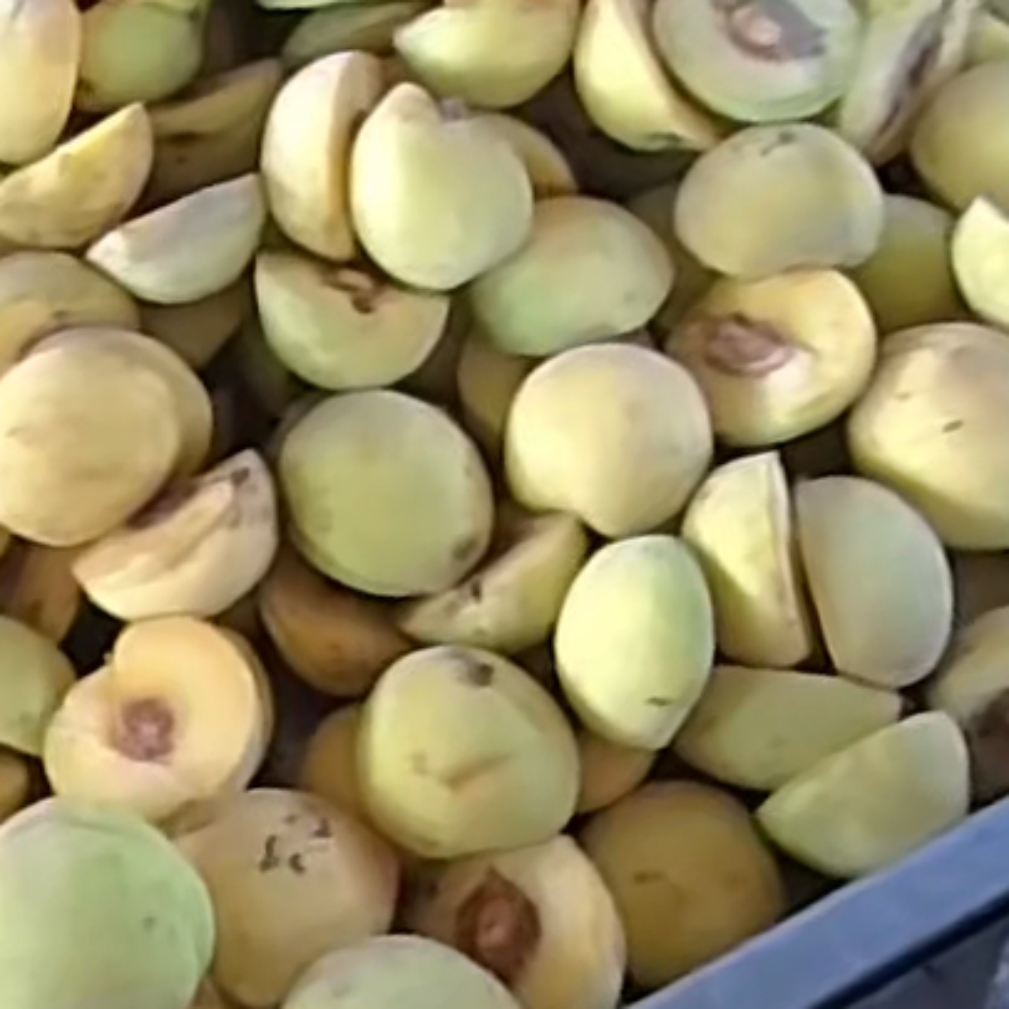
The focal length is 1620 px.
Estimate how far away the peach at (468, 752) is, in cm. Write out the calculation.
Edge pixels: (356, 752), (579, 752)
True span ≈ 6.1 cm
Apparent span = 579 − 356 = 223 px
Distance = focal length × true span / apparent span = 1620 × 6.1 / 223 = 44.3 cm
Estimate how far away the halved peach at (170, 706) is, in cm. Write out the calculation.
Edge pixels: (47, 725), (272, 725)
True span ≈ 6.3 cm
Apparent span = 272 − 47 = 225 px
Distance = focal length × true span / apparent span = 1620 × 6.3 / 225 = 45.4 cm
